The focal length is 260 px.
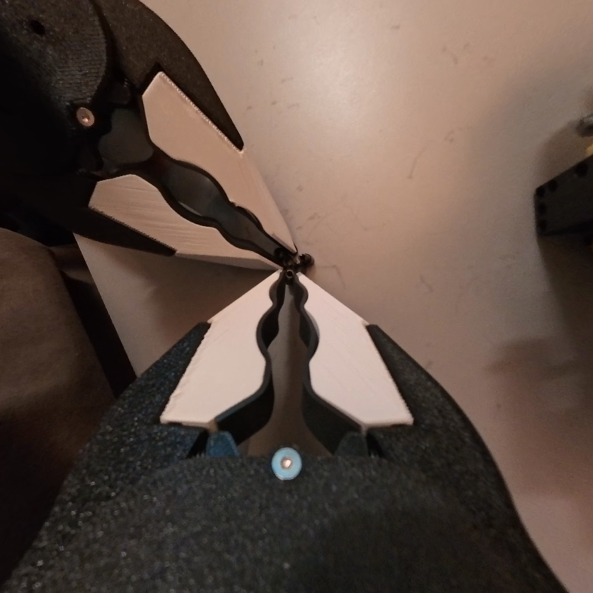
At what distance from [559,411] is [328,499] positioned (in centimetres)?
15.2

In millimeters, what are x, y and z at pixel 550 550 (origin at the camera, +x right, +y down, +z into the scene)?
(128, 129, 132)

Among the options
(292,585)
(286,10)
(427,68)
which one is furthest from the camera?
(286,10)

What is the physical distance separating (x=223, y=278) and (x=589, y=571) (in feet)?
0.824

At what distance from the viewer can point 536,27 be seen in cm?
13.3

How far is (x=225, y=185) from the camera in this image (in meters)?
0.127

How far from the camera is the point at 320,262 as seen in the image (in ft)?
0.540

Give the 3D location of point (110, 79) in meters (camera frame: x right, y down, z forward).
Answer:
(-0.071, -0.083, 0.098)

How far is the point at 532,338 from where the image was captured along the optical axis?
134mm

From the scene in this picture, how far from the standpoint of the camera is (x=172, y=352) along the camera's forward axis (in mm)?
82

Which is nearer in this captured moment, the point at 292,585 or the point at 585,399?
the point at 292,585

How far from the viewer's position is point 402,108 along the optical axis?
150 millimetres

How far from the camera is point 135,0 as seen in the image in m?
0.092

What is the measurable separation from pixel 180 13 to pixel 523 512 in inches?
15.10

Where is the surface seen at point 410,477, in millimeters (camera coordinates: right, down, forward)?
(22, 35, 50)

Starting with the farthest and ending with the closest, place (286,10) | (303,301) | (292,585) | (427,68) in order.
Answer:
(286,10), (427,68), (303,301), (292,585)

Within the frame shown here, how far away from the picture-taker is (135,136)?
127mm

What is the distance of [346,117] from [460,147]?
2.64 inches

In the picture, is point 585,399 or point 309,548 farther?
point 585,399

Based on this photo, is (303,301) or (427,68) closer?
(303,301)

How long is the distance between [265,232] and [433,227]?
94 mm

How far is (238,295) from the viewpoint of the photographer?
0.593 feet

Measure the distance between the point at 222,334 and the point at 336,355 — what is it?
0.040 metres
